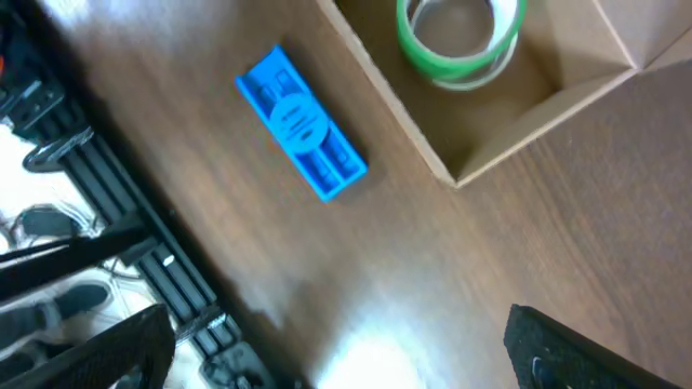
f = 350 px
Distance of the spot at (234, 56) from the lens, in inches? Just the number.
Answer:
13.7
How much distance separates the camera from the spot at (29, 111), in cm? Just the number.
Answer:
34.5
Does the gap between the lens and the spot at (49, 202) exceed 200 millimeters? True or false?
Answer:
True
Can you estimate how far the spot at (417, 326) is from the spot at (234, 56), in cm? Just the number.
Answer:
33.4
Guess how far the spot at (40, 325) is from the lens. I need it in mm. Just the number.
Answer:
405
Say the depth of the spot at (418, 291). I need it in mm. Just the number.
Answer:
362
